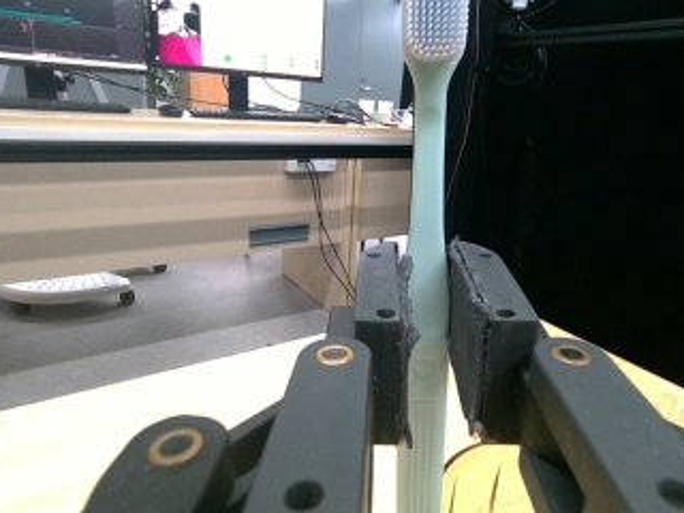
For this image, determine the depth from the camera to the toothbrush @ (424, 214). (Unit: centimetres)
10.7
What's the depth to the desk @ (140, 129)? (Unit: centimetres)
110.3
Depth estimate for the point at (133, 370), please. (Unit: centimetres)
151.2
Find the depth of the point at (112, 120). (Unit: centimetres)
122.2
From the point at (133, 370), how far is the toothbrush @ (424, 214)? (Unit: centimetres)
160.1
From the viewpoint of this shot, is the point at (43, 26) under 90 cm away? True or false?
false
